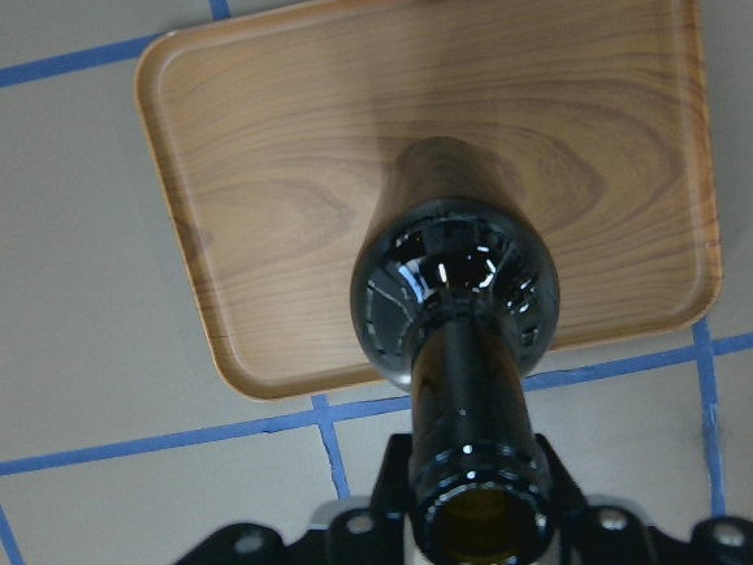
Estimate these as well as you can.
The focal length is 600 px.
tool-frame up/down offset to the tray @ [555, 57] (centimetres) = 14.8 up
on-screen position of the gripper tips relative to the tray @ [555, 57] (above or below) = below
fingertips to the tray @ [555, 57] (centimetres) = 25.0
